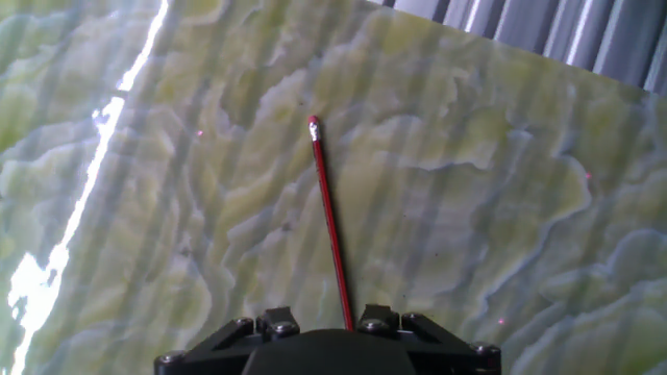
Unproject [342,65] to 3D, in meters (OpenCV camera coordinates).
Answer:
(0.004, -0.091, 0.361)

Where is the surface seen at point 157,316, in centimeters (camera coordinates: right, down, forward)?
(-13.8, 10.3, 36.5)

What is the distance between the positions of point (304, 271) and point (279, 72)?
15.4 centimetres

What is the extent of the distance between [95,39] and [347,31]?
199 mm

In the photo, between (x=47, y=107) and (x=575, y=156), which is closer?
(x=575, y=156)

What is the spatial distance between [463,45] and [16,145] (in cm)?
35.8

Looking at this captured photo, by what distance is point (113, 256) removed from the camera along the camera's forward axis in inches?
14.52

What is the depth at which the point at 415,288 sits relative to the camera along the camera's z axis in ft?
1.158

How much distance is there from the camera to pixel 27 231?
1.223 ft

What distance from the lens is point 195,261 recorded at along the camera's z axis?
0.365m

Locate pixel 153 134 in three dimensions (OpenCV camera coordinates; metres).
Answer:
(-0.143, -0.038, 0.369)

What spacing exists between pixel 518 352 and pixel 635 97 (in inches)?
8.11

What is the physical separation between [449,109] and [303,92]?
0.112 meters

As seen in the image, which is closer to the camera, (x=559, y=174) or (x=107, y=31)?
(x=559, y=174)

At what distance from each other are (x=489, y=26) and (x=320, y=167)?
0.544ft

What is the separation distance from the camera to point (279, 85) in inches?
14.31

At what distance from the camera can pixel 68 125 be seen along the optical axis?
37.3cm

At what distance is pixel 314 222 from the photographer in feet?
1.180

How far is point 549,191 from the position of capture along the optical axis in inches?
13.72

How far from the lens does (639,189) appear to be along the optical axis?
1.131 feet
